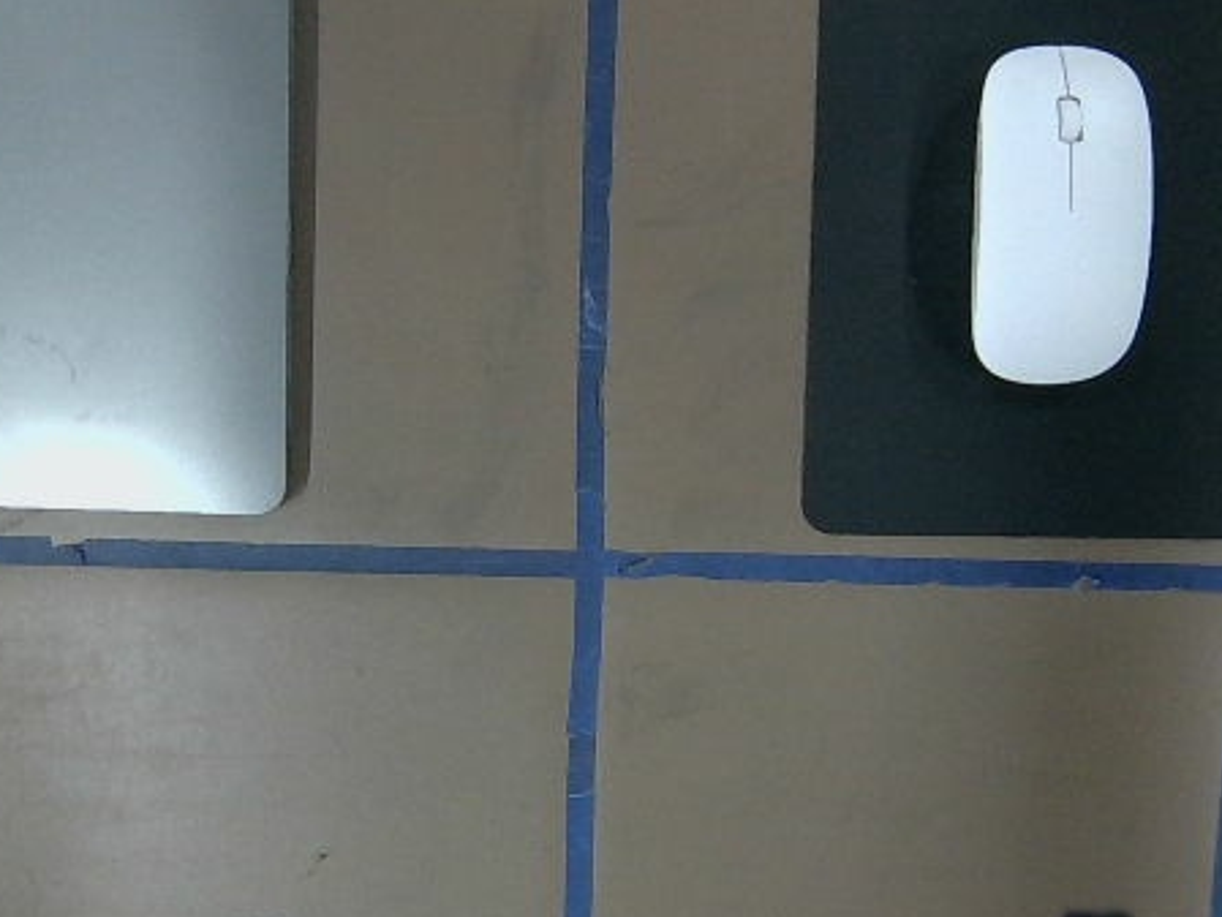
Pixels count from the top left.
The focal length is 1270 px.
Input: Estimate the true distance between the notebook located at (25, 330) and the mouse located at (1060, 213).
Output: It's about 347 millimeters.
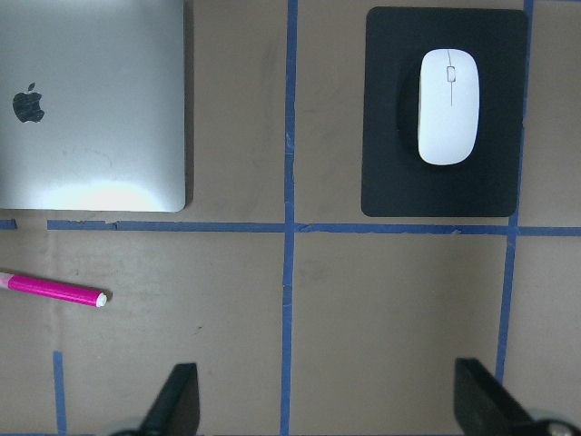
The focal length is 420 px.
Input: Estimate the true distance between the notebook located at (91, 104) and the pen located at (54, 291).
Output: It's about 195 millimeters.
